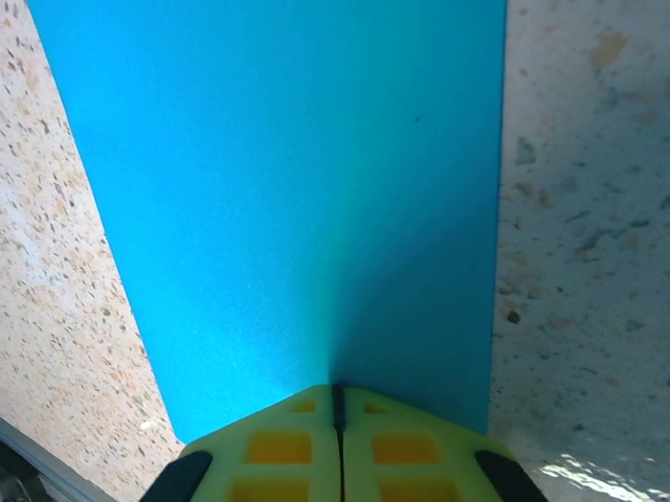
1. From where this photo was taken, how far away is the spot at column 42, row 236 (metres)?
~0.136 m
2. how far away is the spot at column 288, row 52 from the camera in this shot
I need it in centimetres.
~6.5 cm
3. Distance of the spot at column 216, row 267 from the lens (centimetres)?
~9.6 cm
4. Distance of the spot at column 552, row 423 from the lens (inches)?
~2.7 in
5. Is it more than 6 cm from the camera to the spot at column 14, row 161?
Yes
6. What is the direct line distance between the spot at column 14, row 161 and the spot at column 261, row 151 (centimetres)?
~9.8 cm
